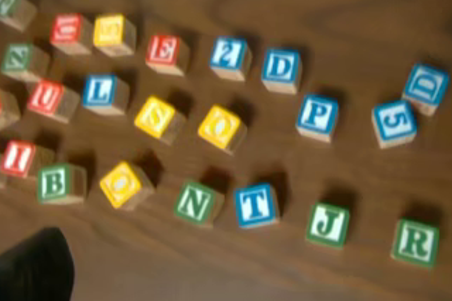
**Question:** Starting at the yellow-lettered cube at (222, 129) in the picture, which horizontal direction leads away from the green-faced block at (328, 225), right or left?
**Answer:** left

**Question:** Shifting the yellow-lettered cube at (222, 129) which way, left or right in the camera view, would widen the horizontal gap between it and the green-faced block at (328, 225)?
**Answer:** left

